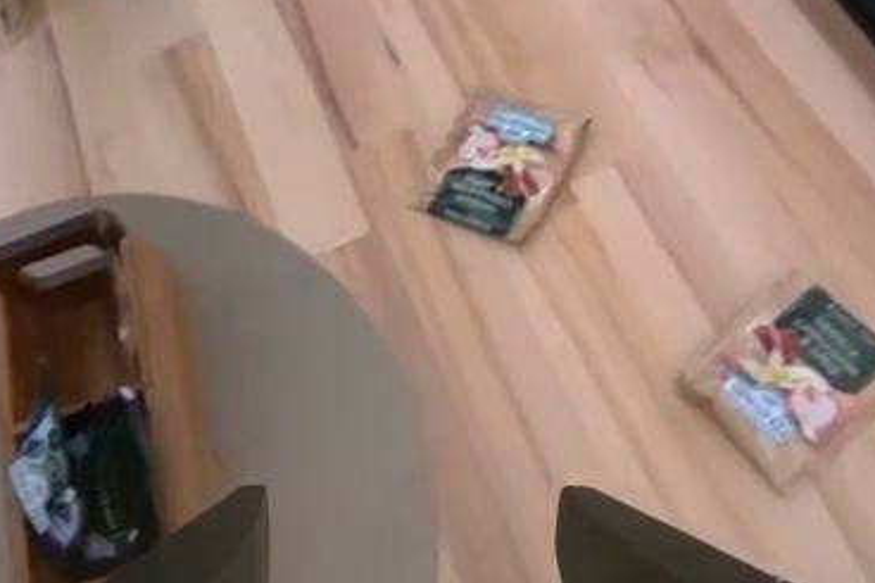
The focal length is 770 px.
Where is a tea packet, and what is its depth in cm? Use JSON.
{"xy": [795, 379], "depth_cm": 31.4}
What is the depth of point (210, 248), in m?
0.404
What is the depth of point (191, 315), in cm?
39.2
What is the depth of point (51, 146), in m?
0.454
